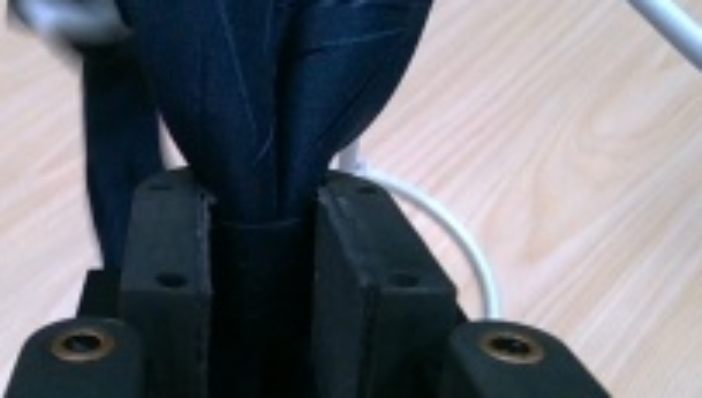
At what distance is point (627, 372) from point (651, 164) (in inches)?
4.55

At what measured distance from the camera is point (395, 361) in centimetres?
8.4

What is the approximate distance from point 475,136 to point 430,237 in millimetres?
68

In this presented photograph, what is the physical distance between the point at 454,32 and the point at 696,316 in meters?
0.188

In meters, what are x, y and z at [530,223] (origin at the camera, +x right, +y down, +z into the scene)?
(0.077, 0.011, 0.352)

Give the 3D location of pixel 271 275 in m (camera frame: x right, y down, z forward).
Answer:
(-0.011, 0.011, 0.105)

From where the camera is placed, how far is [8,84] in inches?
14.38

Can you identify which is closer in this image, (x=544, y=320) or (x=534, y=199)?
(x=544, y=320)

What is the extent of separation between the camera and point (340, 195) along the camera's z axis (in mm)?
105

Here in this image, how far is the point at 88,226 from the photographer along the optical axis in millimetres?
318

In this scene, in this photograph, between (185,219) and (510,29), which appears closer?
(185,219)

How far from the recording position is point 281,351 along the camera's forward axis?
10.7cm

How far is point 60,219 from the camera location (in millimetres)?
318

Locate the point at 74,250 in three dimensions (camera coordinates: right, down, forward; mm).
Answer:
(-119, 22, 309)

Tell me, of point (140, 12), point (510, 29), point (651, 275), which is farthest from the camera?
point (510, 29)

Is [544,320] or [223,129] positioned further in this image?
[544,320]

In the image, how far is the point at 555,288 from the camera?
0.332m

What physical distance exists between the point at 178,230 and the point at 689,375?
10.91 inches

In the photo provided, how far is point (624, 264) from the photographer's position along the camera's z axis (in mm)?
345

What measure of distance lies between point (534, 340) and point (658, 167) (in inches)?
12.92

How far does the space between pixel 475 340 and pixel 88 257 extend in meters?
0.259

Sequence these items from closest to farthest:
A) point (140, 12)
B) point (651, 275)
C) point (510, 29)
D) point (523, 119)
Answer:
1. point (140, 12)
2. point (651, 275)
3. point (523, 119)
4. point (510, 29)

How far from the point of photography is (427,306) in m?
0.083
